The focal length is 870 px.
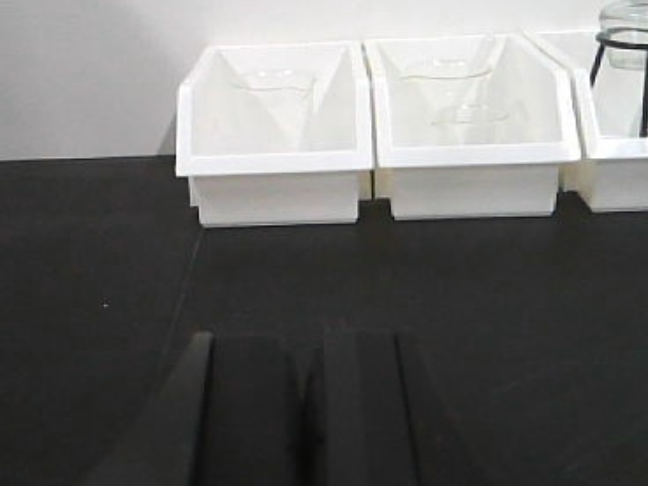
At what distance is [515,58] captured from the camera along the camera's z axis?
0.78 meters

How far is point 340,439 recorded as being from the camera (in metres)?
0.09

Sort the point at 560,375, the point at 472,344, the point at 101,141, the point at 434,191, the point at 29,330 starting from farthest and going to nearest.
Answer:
1. the point at 101,141
2. the point at 434,191
3. the point at 29,330
4. the point at 472,344
5. the point at 560,375

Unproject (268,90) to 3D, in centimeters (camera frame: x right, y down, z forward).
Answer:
(-5.3, -14.7, 82.7)

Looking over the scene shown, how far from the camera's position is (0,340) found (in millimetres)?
543

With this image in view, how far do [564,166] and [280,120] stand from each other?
0.27 meters

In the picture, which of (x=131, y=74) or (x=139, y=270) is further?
(x=131, y=74)

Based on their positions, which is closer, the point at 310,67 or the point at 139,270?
the point at 139,270

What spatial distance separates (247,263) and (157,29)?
32.2 cm

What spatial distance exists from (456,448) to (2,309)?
1.771 feet

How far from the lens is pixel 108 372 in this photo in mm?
506

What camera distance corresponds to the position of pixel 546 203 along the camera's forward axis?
2.274ft

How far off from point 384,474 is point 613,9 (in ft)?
2.30

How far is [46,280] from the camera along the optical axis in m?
0.62

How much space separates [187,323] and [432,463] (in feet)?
1.56

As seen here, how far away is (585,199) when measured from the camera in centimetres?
70.7

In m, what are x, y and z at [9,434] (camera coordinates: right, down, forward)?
(-0.161, 0.097, 0.453)

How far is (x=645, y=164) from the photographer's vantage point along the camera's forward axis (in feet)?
2.21

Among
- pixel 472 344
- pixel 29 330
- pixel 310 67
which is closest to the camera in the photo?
pixel 472 344

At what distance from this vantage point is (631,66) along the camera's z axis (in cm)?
70.1

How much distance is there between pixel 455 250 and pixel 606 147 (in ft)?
0.47

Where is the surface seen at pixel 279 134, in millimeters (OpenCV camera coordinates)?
(-43, -105, 830)

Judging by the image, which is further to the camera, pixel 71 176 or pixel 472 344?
pixel 71 176
